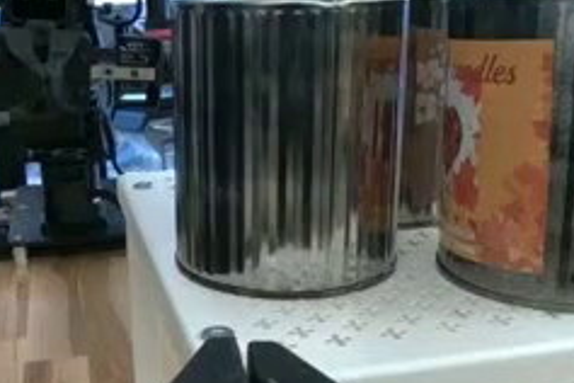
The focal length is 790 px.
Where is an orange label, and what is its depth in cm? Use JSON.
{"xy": [500, 71], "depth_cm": 22.0}
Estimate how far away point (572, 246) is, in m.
0.219
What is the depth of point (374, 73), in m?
0.230
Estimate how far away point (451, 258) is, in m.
0.252
